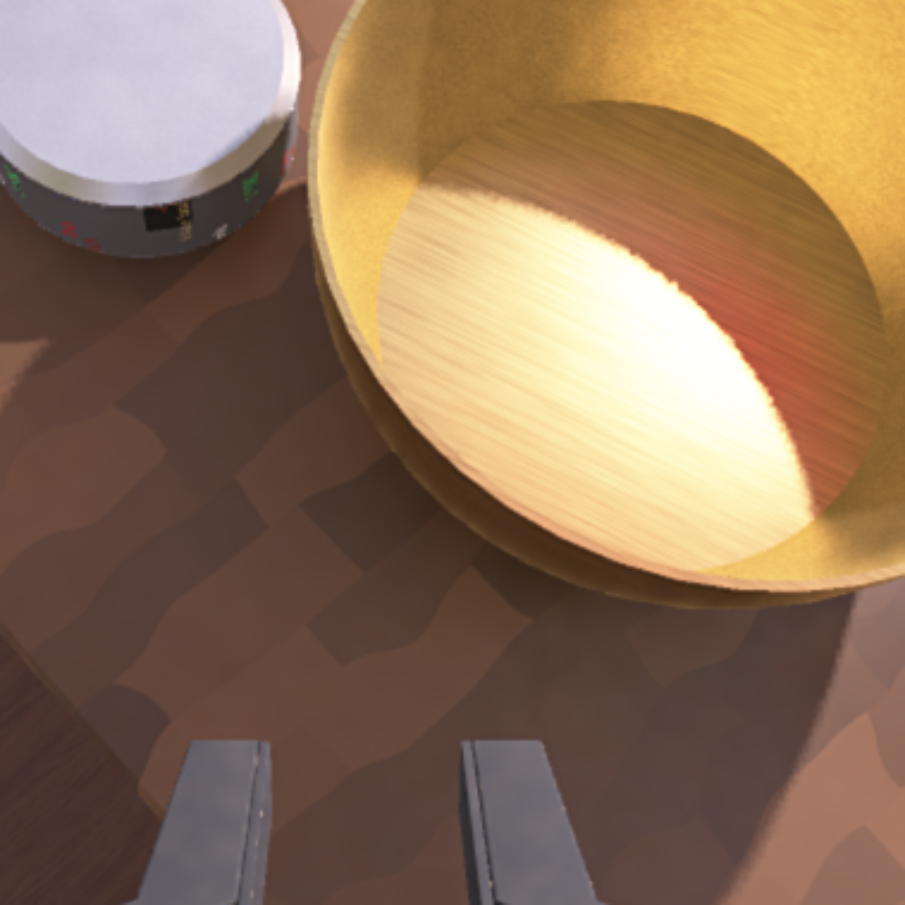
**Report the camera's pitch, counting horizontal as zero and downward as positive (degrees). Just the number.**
69

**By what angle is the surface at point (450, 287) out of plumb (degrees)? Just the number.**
90

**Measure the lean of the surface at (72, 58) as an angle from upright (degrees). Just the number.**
90

